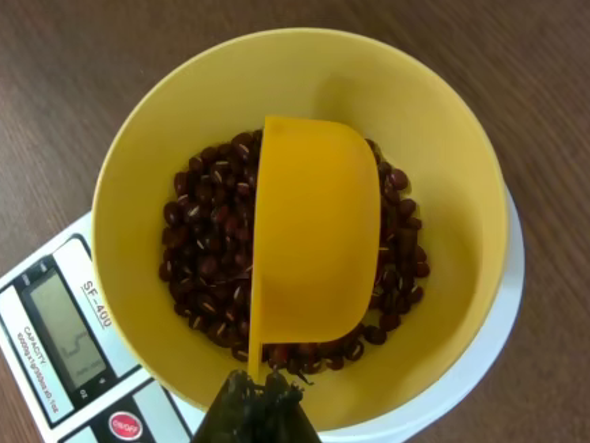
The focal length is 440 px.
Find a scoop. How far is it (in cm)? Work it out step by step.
Position in the image: (317, 193)
Edges: (310, 341), (322, 122)
Size in pixels = sqrt((322 - 310)**2 + (341 - 122)**2) = 219 px
Actual size ~ 5.7 cm
Distance = focal length * actual size / size in pixels = 440 * 5.7 / 219 = 11.5 cm
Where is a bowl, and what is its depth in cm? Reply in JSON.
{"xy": [306, 72], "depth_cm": 15.0}
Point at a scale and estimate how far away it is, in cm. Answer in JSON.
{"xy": [116, 426], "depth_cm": 18.3}
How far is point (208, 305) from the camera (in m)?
0.153
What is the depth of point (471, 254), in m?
0.129
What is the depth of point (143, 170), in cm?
15.1
